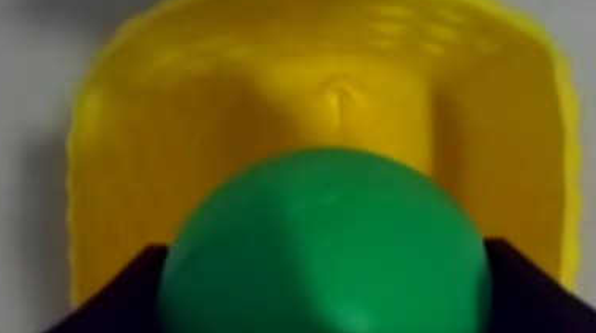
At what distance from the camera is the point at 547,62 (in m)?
0.20

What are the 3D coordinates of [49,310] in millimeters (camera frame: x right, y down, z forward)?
(-162, 95, 368)

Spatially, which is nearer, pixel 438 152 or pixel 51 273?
pixel 438 152

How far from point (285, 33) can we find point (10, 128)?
21.0cm

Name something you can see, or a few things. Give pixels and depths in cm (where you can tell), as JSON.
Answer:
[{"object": "yellow basket", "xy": [508, 145], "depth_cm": 24.6}, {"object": "pear", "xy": [324, 289]}]

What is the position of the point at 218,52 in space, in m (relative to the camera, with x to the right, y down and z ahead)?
(-0.038, -0.055, 0.292)

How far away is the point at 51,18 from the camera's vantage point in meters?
0.37

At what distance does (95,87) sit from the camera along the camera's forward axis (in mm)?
241

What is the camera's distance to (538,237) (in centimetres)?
21.6

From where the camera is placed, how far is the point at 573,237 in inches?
7.80

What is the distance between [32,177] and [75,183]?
153mm

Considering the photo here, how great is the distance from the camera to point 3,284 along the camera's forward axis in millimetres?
376

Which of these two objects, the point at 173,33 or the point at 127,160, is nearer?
the point at 173,33

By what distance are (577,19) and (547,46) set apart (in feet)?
0.45

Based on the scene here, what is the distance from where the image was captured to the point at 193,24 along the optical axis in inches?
9.85

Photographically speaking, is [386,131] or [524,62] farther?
[386,131]

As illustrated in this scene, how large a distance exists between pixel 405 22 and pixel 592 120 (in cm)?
13.7

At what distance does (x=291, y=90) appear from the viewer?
1.088 feet
